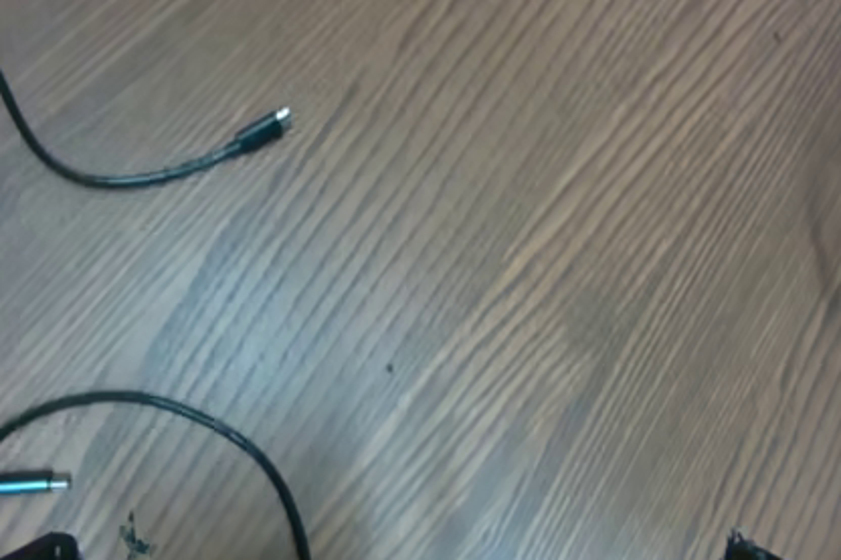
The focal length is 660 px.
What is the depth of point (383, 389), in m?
0.326
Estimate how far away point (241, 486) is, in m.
0.306
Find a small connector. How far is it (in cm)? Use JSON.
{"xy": [267, 130], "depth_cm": 32.5}
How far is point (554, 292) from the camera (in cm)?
35.1
